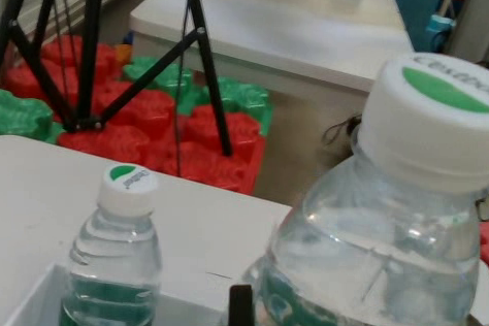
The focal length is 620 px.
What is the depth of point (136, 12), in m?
1.176
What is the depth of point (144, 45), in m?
1.172
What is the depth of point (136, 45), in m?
1.173
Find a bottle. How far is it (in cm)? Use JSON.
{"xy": [108, 304], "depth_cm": 37.1}
